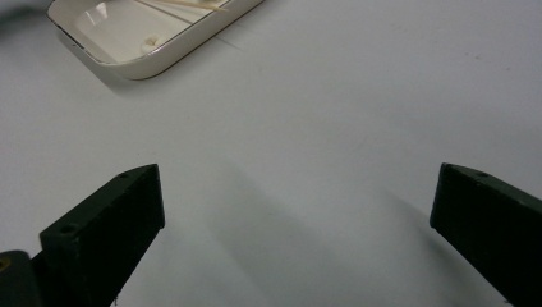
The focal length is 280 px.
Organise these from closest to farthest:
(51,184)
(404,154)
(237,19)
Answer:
(404,154), (51,184), (237,19)

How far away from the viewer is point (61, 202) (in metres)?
0.136

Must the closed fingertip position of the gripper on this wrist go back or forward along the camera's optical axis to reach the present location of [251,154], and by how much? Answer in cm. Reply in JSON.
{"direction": "forward", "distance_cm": 2.1}

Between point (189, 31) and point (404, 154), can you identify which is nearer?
point (404, 154)

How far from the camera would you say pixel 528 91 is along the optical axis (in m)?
0.129

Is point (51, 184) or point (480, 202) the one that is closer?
point (480, 202)

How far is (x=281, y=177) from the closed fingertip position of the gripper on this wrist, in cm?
1.3

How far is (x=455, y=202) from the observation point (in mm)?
77

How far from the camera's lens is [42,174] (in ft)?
0.488

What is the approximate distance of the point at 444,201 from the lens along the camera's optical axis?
8.1 cm

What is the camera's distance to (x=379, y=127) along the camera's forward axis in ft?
0.429

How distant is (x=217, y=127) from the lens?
0.147m

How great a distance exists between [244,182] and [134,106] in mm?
91

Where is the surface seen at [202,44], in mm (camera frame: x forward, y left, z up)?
(192, 47, 76)

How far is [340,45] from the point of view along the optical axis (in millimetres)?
168

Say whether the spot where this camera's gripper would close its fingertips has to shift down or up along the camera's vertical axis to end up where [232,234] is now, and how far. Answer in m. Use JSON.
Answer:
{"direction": "down", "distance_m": 0.027}

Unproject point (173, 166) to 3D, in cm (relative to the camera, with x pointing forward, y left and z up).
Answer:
(13.7, 4.8, -0.7)

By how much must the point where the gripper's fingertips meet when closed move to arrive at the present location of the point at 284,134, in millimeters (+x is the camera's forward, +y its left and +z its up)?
(25, 2, 15)

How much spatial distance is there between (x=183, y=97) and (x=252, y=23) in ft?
0.254

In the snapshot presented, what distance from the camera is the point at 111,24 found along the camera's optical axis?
0.739 feet

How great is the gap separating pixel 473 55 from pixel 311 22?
0.317 ft

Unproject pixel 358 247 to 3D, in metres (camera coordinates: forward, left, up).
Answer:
(0.103, -0.033, -0.035)

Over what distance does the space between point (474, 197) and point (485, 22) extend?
5.62 inches

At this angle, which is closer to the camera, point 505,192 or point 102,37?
point 505,192

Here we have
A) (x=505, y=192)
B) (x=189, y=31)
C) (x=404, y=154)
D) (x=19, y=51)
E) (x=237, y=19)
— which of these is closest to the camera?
(x=505, y=192)

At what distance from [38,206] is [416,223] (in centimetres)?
17.3

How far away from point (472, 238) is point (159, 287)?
0.346ft
